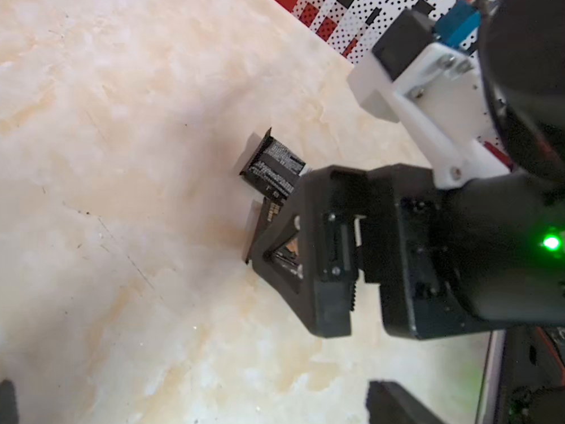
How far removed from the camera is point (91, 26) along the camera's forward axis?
30.3 centimetres

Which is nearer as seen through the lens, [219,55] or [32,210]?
[32,210]

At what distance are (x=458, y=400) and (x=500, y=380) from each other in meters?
0.04

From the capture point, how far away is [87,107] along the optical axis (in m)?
0.26

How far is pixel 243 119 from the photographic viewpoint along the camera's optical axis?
342mm

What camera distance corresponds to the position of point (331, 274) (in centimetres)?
17.2

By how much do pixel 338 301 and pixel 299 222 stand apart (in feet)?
0.12

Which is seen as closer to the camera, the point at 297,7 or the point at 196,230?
the point at 196,230

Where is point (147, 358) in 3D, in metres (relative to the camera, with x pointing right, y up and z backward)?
(-0.078, -0.079, -0.212)

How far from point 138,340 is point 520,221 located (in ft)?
0.61

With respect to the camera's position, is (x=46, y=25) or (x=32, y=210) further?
(x=46, y=25)

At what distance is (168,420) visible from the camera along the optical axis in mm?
206

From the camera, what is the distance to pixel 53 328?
192mm

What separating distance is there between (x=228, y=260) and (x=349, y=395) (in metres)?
0.11

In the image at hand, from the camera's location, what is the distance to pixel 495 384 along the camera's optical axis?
0.34m

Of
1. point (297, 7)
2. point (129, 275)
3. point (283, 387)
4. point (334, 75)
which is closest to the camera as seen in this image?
point (129, 275)

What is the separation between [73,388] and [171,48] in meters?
0.28

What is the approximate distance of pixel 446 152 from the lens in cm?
18.9

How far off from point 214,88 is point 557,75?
29.0cm

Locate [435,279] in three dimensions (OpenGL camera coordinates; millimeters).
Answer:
(58, -25, -174)

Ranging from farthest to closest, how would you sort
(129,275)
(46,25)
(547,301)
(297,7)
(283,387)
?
1. (297,7)
2. (46,25)
3. (283,387)
4. (129,275)
5. (547,301)

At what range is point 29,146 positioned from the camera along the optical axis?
0.23 metres

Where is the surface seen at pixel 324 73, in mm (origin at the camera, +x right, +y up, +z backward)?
(42, 144, -438)
